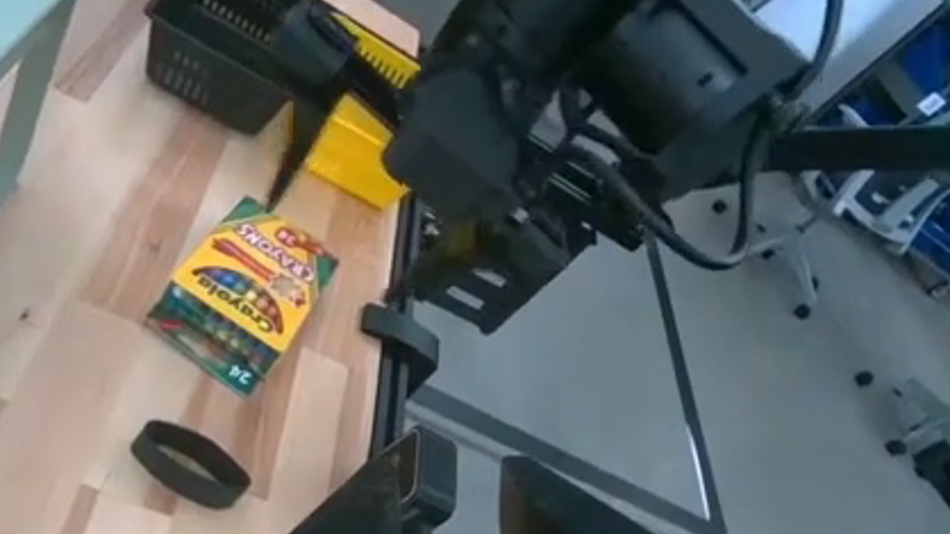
[request] Would a 0.2 m gap between the fingers be too small for the box near column 244, row 287?
[reply] no
[request] How must the box near column 244, row 287 translate in the camera frame (left/right, up/down, forward/back) to arrive where the black bin near column 219, row 7 is? Give it in meters.
[reply] left 0.059; up 0.252; forward 0.193
[request] In the wrist camera's frame, what's the left/right, up/down and forward/back translation from the black bin near column 219, row 7 to the yellow bin near column 346, row 160? Give it in meters.
[reply] right 0.110; down 0.146; back 0.066
